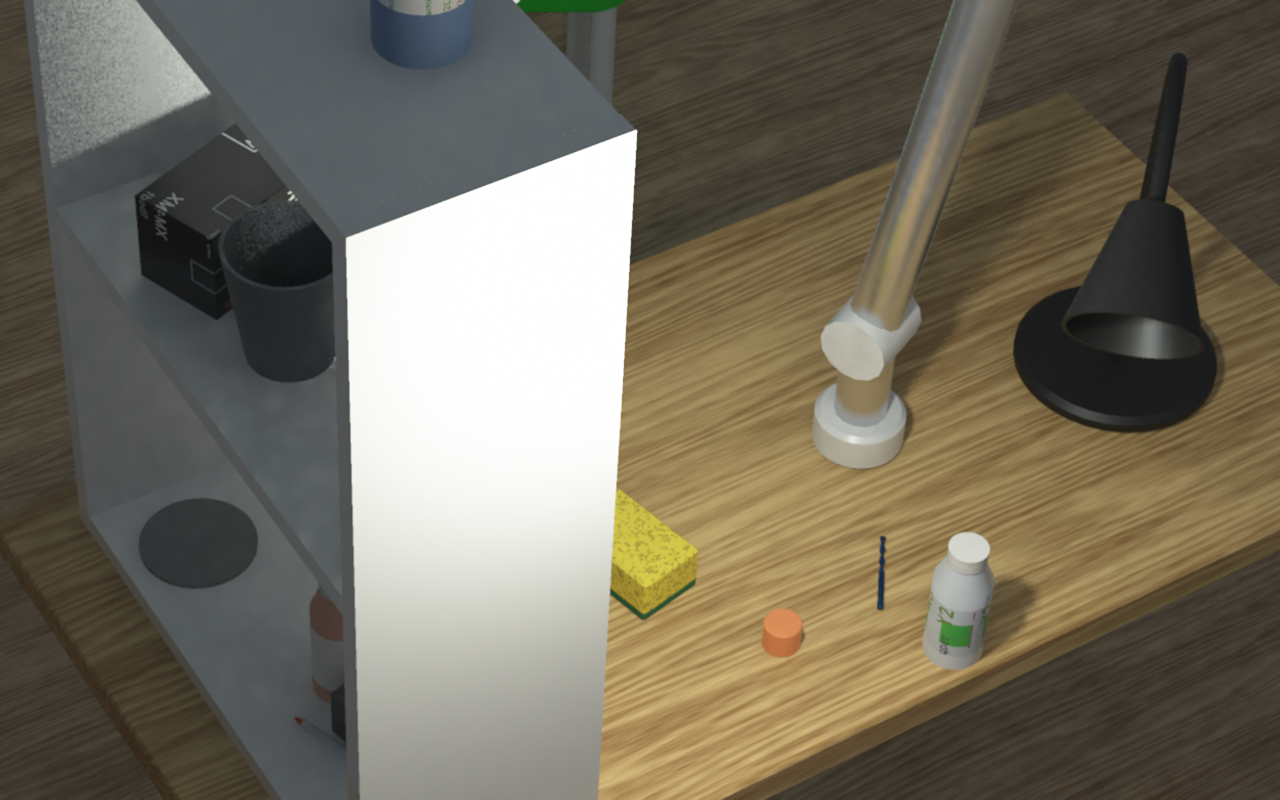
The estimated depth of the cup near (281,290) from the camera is 6.9 feet.
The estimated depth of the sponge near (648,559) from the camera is 8.1 feet.
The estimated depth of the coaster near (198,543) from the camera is 8.1 feet.
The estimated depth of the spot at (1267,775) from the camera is 11.3 feet.
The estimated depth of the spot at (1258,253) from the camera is 13.2 feet.
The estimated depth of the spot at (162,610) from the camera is 8.0 feet.
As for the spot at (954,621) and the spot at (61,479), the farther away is the spot at (61,479).
